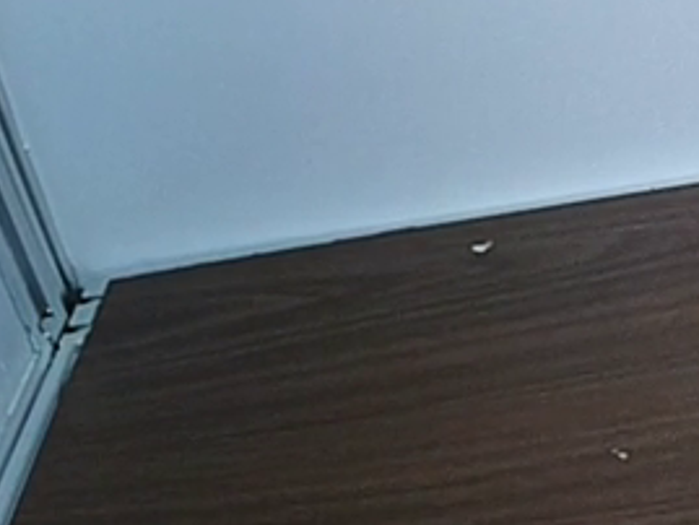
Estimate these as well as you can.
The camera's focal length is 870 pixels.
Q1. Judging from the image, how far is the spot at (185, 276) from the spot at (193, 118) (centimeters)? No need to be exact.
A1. The distance is about 9 centimeters.

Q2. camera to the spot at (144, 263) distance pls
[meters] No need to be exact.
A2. The camera is 0.50 meters from the spot at (144, 263).

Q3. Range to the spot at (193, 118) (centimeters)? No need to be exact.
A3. I'd say 47 centimeters.

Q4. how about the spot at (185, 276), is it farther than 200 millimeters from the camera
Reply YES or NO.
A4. YES

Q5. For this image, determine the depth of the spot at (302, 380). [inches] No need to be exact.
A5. 14 inches, roughly.

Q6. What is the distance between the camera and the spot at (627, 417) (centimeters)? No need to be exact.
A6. 31 centimeters, roughly.

